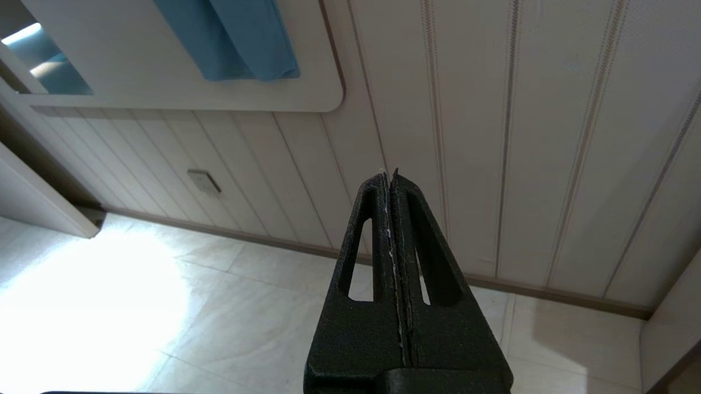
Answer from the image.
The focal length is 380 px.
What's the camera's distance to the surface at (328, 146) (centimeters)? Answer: 77.8 cm
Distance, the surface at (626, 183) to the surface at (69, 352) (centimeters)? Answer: 160.7 cm
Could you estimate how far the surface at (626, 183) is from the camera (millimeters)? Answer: 572 mm
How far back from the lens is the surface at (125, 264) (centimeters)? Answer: 143.3 cm
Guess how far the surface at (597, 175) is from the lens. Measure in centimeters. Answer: 58.2 cm
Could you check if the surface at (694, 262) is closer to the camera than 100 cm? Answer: yes
